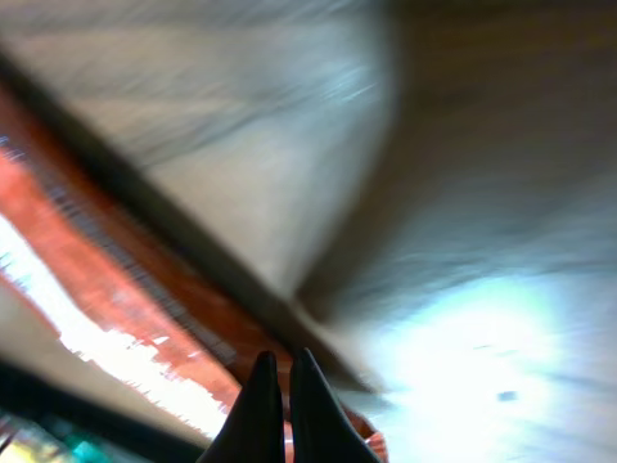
Query: depth of the surface at <259, 290>
(in centimetres) A rough figure will do.
Result: It's roughly 10 centimetres from the lens.
Query: What's the distance between the surface at <259, 290> and the surface at <516, 208> (centimetres)? A rough figure will do.
Result: Roughly 6 centimetres.
Query: What's the range from the camera to the surface at <409, 174> (centimetres)? A rough figure will do.
Result: Depth: 7 centimetres.
